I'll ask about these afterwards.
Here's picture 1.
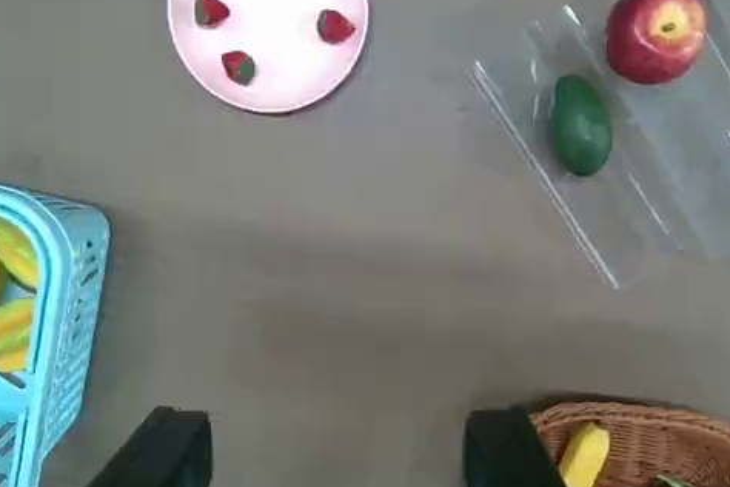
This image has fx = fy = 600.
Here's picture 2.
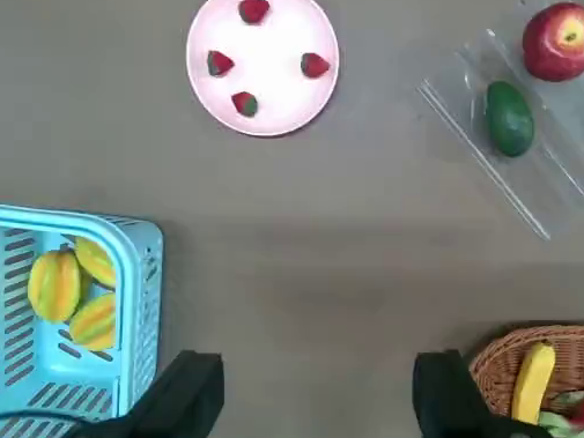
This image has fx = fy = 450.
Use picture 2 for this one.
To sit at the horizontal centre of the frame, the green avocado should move left.
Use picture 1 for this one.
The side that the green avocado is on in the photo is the right.
